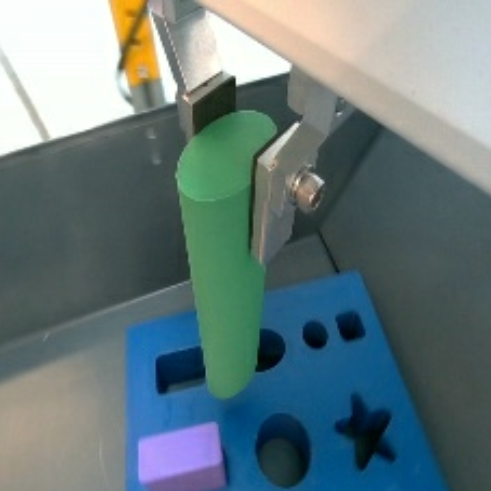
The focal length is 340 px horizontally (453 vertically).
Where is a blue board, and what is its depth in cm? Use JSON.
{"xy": [325, 383], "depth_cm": 28.1}
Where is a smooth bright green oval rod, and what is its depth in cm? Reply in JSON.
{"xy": [215, 169], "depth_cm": 12.8}
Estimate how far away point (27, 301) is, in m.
0.36
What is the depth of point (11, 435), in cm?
33.1
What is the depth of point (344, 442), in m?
0.26
